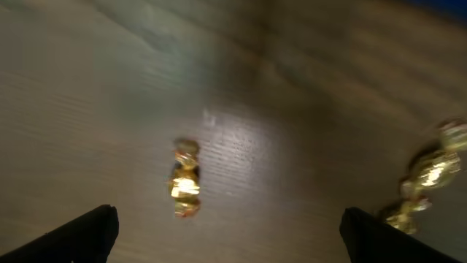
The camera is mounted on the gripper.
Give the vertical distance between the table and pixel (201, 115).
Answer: Approximately 0 centimetres.
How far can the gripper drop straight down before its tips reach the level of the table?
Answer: Approximately 7 centimetres.
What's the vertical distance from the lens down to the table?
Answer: Approximately 15 centimetres.
